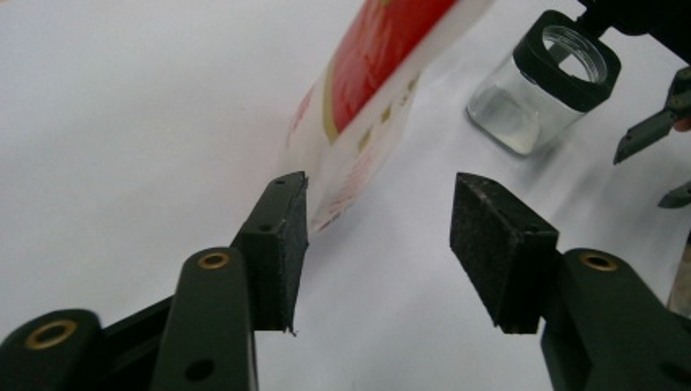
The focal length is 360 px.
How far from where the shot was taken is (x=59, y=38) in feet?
0.79

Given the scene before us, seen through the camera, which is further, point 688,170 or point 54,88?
point 688,170

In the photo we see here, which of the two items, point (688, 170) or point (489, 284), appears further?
point (688, 170)

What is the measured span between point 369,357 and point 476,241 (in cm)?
14.9

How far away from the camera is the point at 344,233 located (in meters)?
0.24

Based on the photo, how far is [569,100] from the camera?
24.9cm

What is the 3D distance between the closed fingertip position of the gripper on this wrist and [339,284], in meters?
0.13

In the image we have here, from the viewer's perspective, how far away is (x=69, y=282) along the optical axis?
0.609ft

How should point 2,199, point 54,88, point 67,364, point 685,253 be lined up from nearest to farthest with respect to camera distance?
point 67,364
point 2,199
point 54,88
point 685,253

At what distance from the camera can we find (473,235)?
9.1 cm

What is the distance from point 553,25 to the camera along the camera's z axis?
0.27 meters

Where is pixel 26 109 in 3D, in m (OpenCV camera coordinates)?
(-0.196, -0.053, 0.216)

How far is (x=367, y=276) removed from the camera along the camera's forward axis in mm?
232

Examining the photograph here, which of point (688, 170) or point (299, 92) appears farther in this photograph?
point (688, 170)

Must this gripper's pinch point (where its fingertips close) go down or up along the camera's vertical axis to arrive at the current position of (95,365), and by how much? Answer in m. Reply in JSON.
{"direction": "down", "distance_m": 0.025}

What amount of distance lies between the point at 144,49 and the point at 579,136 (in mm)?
395

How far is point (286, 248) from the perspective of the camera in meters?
0.08

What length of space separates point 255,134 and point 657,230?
0.37 meters

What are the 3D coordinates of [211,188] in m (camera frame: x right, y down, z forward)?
(-0.087, -0.005, 0.227)

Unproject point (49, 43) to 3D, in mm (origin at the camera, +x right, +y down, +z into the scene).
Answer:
(-201, -104, 238)

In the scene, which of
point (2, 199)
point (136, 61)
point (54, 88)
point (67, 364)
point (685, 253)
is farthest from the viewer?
point (685, 253)

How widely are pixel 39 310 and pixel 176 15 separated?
22.4 cm

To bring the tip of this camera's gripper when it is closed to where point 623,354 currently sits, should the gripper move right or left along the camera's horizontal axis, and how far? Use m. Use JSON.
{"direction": "right", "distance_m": 0.029}

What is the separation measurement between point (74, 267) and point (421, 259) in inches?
8.19

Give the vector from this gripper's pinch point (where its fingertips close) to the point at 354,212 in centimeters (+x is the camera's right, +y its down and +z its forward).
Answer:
(-0.4, 1.0, 13.7)

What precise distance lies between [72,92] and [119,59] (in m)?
0.04

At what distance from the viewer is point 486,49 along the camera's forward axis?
0.37 m
